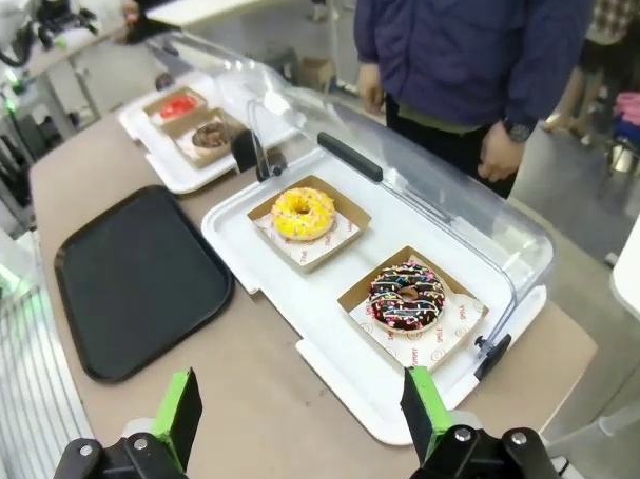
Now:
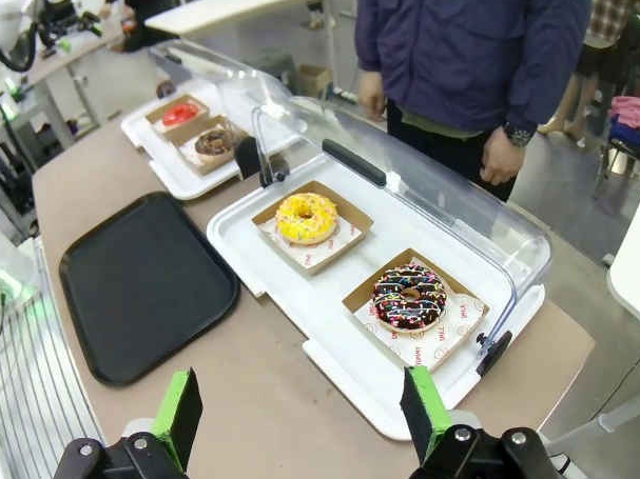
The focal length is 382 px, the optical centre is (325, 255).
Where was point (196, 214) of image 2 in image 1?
[192, 208]
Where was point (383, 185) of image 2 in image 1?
[379, 181]
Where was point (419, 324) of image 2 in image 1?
[416, 325]
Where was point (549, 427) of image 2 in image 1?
[550, 430]
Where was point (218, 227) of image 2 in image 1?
[214, 222]
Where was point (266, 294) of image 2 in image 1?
[260, 291]
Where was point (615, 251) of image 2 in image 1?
[618, 251]
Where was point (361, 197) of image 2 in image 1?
[359, 192]
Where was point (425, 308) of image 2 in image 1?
[422, 309]
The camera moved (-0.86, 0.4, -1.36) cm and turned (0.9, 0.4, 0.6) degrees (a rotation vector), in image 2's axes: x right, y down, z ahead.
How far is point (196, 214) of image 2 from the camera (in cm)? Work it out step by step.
Match in image 1: (192, 208)
Lens distortion: small
Without the rotation = (192, 208) rotated by (-0.9, -0.4, -0.6) degrees = (189, 215)
Shift in x = 189 − 196 = -7 px, too small to triangulate
Depth by eye ≈ 64.2 cm
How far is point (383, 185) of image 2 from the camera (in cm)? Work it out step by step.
Match in image 1: (379, 181)
Lens distortion: small
Without the rotation = (379, 181) rotated by (-0.9, -0.4, -0.6) degrees = (375, 187)
Shift in x = 375 − 383 = -8 px, too small to triangulate
Depth by eye ≈ 37.2 cm
